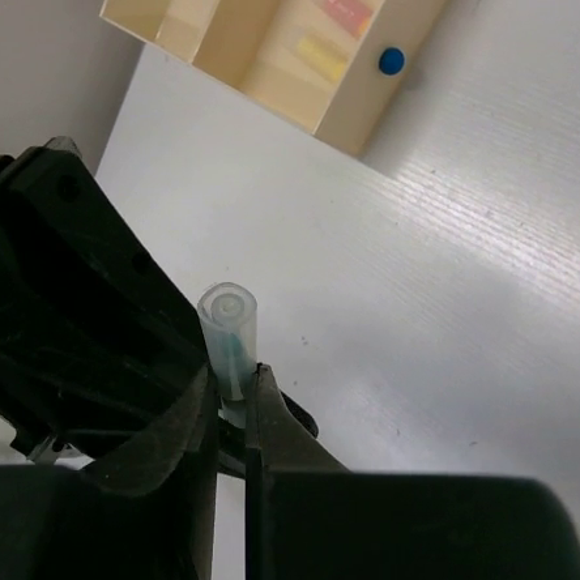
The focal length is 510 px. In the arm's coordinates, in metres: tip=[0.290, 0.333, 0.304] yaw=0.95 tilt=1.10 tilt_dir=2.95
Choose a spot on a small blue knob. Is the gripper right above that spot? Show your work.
Small blue knob: pixel (393, 59)
Where the gripper would land: (500, 360)
Gap right in the picture ≈ -0.054 m
Gap up in the picture ≈ 0.222 m
Picture right, in the arm's axes = (cos(yaw), sin(yaw)) = (cos(0.95), sin(0.95)) = (0.582, 0.813)
Picture up, in the arm's axes = (-sin(yaw), cos(yaw)) = (-0.813, 0.582)
Move = gap right × picture right + gap up × picture up = -0.054 × (0.582, 0.813) + 0.222 × (-0.813, 0.582) = (-0.212, 0.085) m
New position = tip + move = (0.290, 0.333) + (-0.212, 0.085) = (0.078, 0.418) m
Distance to move = √((-0.212)² + 0.085²) = 0.228 m
Lined up (within 0.02 m)? 0.228 ≥ 0.02, so no
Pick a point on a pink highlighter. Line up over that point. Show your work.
Pink highlighter: pixel (350, 20)
Where the gripper would land: (500, 360)
Gap right in the picture ≈ -0.106 m
Gap up in the picture ≈ 0.291 m
Picture right, in the arm's axes = (cos(yaw), sin(yaw)) = (cos(0.95), sin(0.95)) = (0.582, 0.813)
Picture up, in the arm's axes = (-sin(yaw), cos(yaw)) = (-0.813, 0.582)
Move = gap right × picture right + gap up × picture up = -0.106 × (0.582, 0.813) + 0.291 × (-0.813, 0.582) = (-0.298, 0.083) m
New position = tip + move = (0.290, 0.333) + (-0.298, 0.083) = (-0.008, 0.416) m
Distance to move = √((-0.298)² + 0.083²) = 0.309 m
Lined up before the move (within 0.02 m)? 0.309 ≥ 0.02, so no
